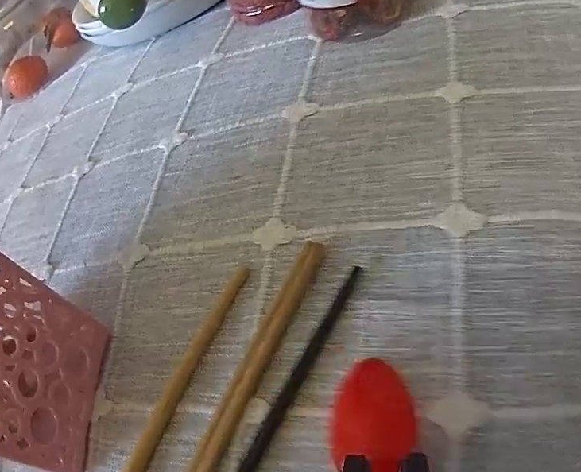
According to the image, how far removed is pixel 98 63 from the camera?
1.229 feet

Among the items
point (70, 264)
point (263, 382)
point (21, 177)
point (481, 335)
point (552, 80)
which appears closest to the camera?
point (481, 335)

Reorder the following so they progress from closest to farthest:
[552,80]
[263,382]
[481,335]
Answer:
[481,335] < [263,382] < [552,80]

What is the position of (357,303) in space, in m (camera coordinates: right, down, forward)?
(0.023, 0.023, 0.164)

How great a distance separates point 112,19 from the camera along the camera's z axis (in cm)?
27.7

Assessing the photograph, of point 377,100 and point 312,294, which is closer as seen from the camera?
point 312,294

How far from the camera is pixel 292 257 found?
0.609 ft

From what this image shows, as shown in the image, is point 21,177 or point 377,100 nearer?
point 377,100

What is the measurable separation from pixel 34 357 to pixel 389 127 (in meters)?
0.170

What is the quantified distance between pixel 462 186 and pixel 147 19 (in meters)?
0.265

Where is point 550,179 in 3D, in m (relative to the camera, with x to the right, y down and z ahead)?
(0.093, -0.025, 0.162)

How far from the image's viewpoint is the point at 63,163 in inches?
12.00

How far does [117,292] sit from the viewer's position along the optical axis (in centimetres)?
21.6

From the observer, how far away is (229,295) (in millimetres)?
184

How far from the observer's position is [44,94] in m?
0.397

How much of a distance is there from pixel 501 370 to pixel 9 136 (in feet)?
1.407

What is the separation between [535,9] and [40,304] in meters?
0.267

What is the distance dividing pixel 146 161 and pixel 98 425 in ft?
0.461

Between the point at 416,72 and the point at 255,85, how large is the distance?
0.287 ft

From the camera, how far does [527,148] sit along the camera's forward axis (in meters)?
0.173

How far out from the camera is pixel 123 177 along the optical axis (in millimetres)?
262

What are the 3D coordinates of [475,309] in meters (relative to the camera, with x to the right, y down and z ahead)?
(0.059, 0.022, 0.146)

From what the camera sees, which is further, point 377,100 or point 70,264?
point 70,264
